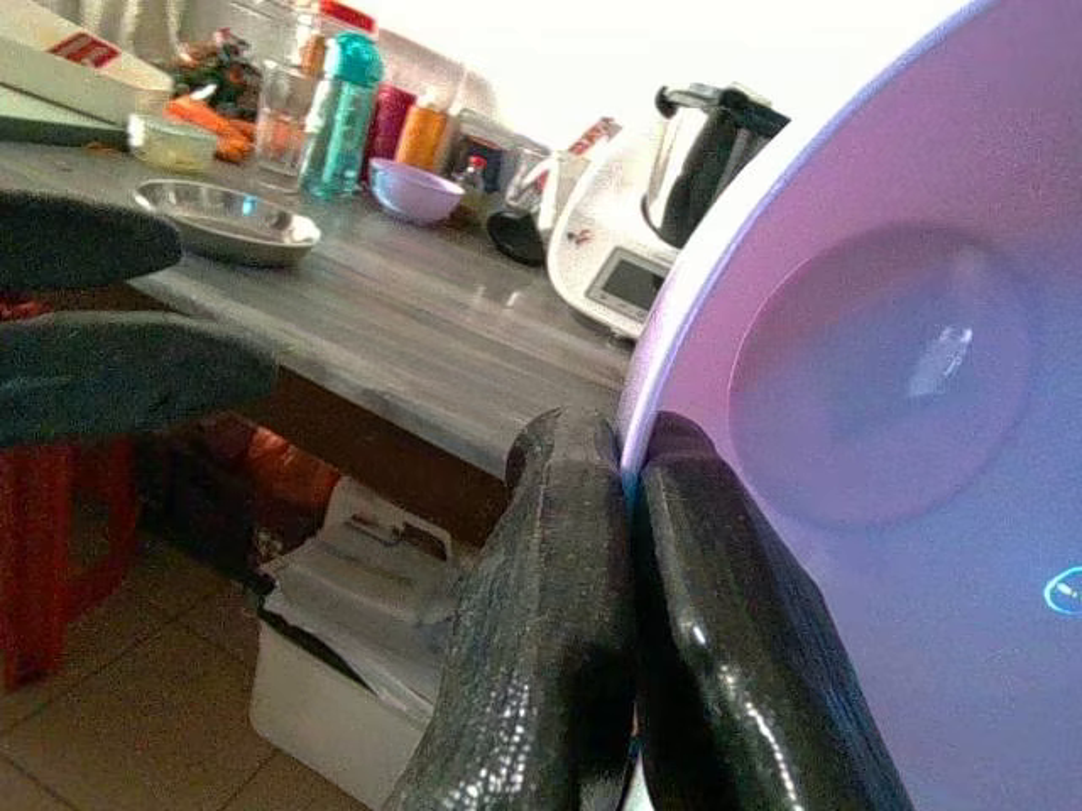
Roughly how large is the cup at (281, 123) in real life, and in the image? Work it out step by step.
Actual size: about 13.8 cm
Opposite edges: (271, 186), (291, 68)
Size in pixels = sqrt((291 - 271)^2 + (186 - 68)^2) = 120 px
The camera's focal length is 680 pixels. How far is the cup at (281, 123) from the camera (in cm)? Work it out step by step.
Depth = focal length * actual size / size in pixels = 680 * 13.8 / 120 = 78.2 cm
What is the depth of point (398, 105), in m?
1.028
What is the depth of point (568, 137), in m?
1.061
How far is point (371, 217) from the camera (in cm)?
91.2
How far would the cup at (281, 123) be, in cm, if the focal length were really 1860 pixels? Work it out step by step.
Depth = focal length * actual size / size in pixels = 1860 * 13.8 / 120 = 213.9 cm
